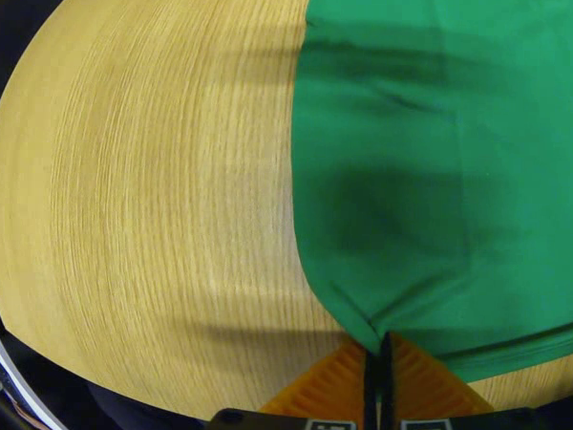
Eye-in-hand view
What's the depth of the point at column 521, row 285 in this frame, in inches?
The depth is 5 inches.
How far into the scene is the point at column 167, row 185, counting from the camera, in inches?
6 inches, roughly.
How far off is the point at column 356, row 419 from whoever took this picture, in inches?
That's 3 inches.
